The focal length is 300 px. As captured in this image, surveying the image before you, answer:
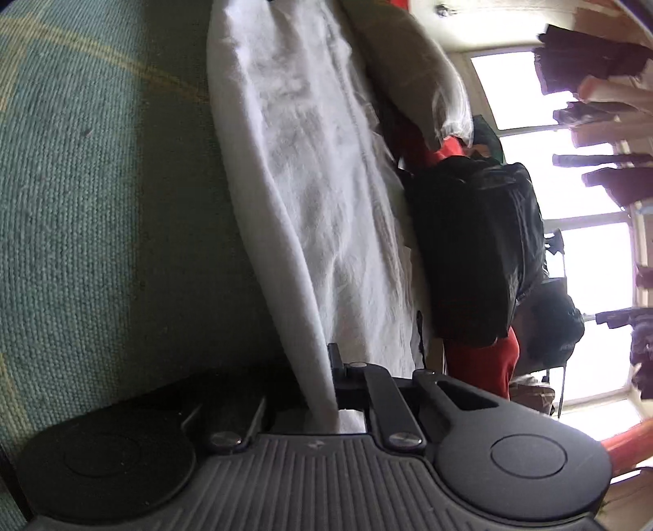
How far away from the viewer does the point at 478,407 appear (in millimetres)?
69

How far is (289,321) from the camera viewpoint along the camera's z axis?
0.297ft

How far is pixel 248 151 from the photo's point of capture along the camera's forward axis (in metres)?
0.089

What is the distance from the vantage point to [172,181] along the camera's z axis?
0.083 meters

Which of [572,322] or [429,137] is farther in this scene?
[572,322]

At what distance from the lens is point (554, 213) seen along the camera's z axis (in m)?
1.810

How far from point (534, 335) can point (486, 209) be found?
1.412 metres

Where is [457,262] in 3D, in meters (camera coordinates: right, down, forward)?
(0.229, -0.031, 0.463)

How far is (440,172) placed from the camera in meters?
0.460

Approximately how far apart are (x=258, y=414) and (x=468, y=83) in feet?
8.888

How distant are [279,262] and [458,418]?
65 millimetres

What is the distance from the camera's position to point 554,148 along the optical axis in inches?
66.21

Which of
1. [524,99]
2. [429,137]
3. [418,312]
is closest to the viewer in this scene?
[418,312]

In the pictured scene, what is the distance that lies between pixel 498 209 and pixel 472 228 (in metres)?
0.066

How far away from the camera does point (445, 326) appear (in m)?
0.535

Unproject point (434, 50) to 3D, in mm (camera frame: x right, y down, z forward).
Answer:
(265, -520, 505)

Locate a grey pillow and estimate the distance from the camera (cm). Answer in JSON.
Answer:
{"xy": [408, 69], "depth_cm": 47.0}

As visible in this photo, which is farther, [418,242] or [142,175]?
[418,242]
